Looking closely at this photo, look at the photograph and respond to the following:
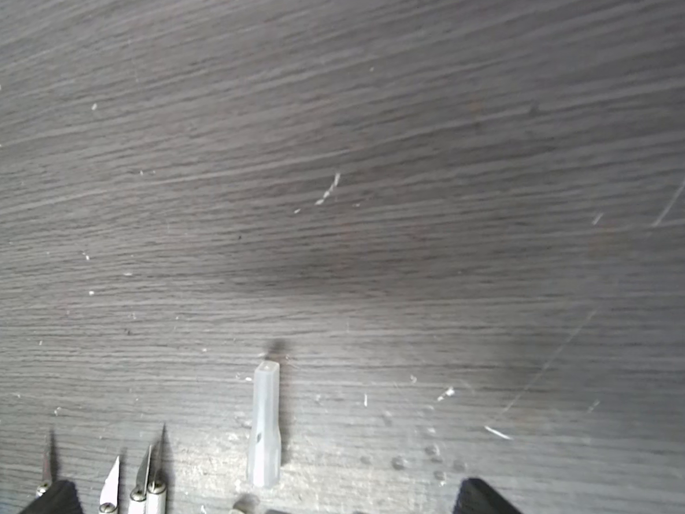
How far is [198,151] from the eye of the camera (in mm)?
140

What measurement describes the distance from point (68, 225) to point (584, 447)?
7.97 inches

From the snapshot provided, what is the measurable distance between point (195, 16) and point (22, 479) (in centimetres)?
22.3

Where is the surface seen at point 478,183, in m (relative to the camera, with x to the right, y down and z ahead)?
(0.039, -0.020, 0.125)

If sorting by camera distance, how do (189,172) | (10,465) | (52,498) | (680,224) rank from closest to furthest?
(52,498)
(680,224)
(189,172)
(10,465)

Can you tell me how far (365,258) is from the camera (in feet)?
0.435

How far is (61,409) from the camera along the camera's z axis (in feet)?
0.535

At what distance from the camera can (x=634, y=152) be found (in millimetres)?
119

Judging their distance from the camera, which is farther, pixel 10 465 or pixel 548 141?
pixel 10 465

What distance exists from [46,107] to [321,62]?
0.120 m

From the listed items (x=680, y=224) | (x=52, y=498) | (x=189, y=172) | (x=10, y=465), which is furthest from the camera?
(x=10, y=465)

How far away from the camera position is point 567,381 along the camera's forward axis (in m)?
0.125

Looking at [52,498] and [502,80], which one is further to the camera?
[502,80]

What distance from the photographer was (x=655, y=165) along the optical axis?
0.118 metres

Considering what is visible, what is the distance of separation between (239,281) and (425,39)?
9.5 cm

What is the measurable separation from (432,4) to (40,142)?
0.161 meters

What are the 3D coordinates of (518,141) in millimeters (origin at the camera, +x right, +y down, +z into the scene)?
(48, -30, 123)

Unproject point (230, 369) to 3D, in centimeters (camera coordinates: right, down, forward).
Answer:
(-4.4, 4.1, 14.4)

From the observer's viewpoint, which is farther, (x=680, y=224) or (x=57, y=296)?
(x=57, y=296)

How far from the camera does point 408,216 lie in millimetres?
129

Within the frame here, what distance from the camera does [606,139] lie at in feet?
0.392

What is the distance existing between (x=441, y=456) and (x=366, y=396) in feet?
0.097

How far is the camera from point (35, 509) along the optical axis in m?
0.063
